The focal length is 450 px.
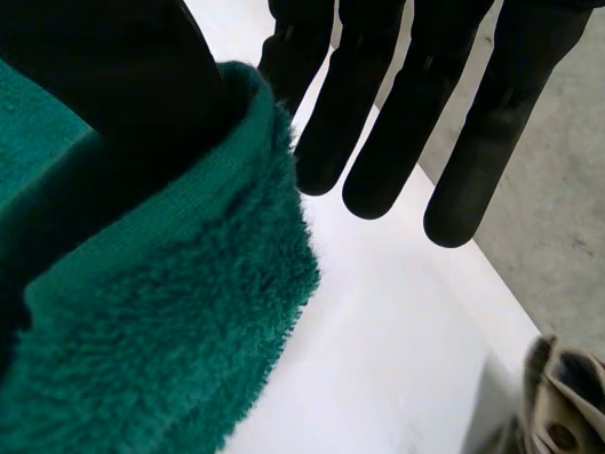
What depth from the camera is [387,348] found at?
342 mm

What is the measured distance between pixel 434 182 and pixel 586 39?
0.242 m

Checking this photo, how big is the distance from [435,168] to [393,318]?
1.071 ft

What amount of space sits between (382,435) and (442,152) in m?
0.435

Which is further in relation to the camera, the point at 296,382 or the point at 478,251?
the point at 478,251

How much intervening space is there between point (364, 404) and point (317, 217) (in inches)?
6.03

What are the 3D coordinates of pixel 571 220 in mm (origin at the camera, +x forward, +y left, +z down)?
(557, -338, -9)

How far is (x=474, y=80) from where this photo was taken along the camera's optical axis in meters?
0.583

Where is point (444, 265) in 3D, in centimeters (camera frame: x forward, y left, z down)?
(49.7, -15.7, 4.3)

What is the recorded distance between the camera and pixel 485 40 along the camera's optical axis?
56.5 centimetres

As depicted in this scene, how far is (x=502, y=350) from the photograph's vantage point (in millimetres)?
475

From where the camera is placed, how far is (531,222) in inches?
22.94

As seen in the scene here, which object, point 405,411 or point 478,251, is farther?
point 478,251

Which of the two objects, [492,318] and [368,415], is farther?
[492,318]

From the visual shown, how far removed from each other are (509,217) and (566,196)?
0.073 meters

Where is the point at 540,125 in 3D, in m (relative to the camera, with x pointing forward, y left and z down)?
(0.554, -0.297, -0.127)

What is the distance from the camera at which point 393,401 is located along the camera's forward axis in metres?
0.315

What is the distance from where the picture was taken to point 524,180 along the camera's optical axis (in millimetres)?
577

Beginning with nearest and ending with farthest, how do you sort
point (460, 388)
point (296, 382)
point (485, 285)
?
point (296, 382) → point (460, 388) → point (485, 285)

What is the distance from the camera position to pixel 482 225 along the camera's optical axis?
61.9 centimetres

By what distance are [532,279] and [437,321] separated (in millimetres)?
258

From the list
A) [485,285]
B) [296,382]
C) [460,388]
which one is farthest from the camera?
[485,285]

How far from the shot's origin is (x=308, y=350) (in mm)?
289
